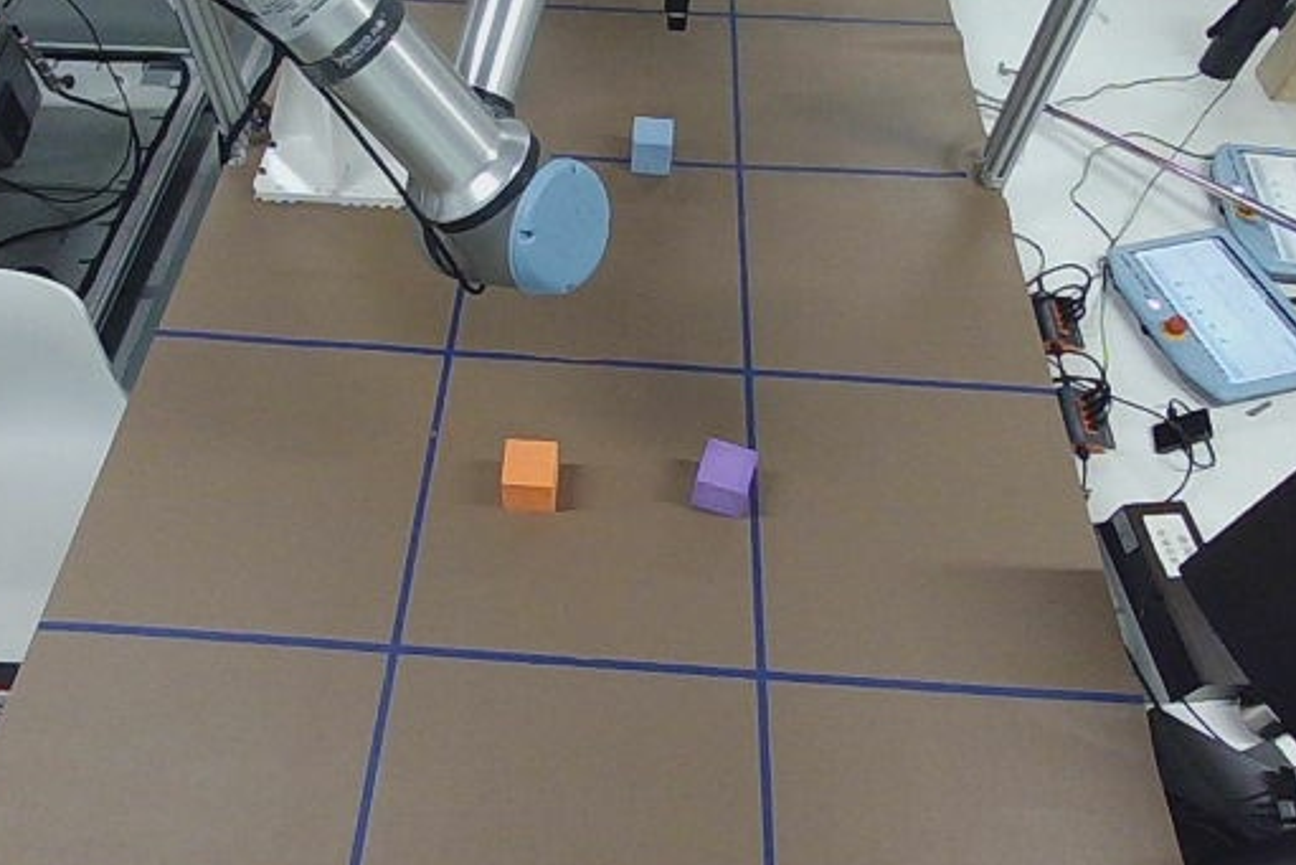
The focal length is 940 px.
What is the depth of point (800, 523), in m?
1.110
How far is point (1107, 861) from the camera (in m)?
0.902
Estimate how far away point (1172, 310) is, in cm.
138.8
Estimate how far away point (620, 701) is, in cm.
98.7
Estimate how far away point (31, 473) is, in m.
1.615
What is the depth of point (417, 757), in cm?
95.7
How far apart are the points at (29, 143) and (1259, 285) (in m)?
2.808
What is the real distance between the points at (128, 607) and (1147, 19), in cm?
208.2
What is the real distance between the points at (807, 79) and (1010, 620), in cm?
95.6
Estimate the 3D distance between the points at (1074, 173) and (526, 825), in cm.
138.7
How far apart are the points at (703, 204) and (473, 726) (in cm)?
82.5
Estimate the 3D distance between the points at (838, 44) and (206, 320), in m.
1.147
